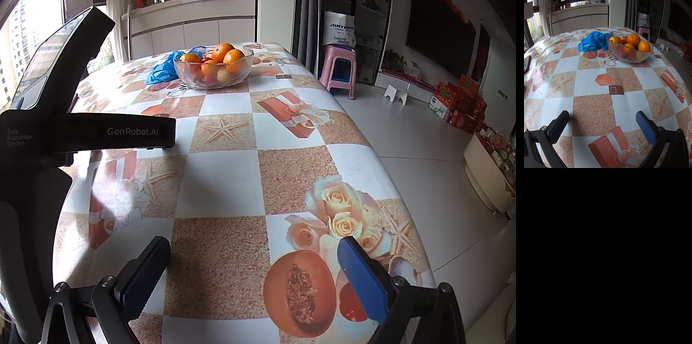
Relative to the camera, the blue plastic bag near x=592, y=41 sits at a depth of 21.4 cm.
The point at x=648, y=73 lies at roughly 17.5 cm from the camera.
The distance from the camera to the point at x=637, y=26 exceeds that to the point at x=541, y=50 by 89.5 cm.
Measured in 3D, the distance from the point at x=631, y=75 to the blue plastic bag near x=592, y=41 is 15.4 cm.
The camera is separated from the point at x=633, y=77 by 16.3 cm.
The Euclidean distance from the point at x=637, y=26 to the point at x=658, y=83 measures 156.7 cm.
